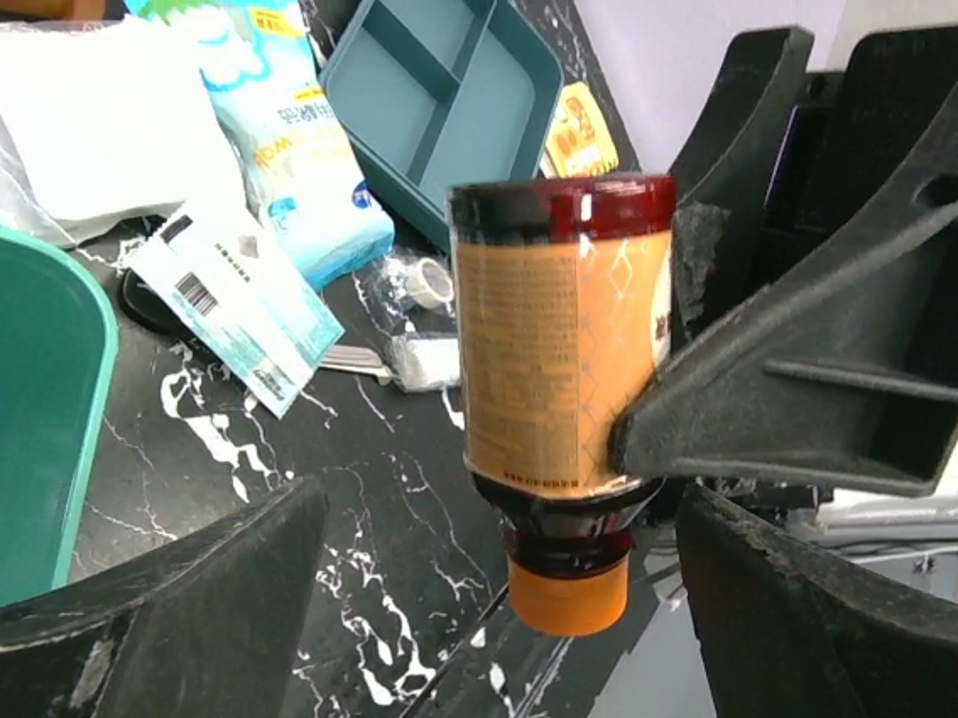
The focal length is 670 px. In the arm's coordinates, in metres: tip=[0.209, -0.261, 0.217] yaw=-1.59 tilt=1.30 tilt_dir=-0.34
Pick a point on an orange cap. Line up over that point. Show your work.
Orange cap: pixel (582, 607)
Going straight down, the gripper lands at: (496, 494)
Offset right in the image ≈ 0.016 m
Offset up in the image ≈ -0.025 m
Image right, in the arm's axes = (cos(yaw), sin(yaw)) = (cos(-1.59), sin(-1.59)) = (-0.019, -1.000)
Image up, in the arm's axes = (-sin(yaw), cos(yaw)) = (1.000, -0.019)
Move = offset right · image right + offset up · image up = 0.016 · (-0.019, -1.000) + (-0.025) · (1.000, -0.019) = (-0.025, -0.016) m
Target = tip + move = (0.209, -0.261) + (-0.025, -0.016) = (0.184, -0.277) m
Length of the move = √((-0.025)² + (-0.016)²) = 0.030 m
Lined up to begin with (within 0.02 m)? 0.030 ≥ 0.02, so no
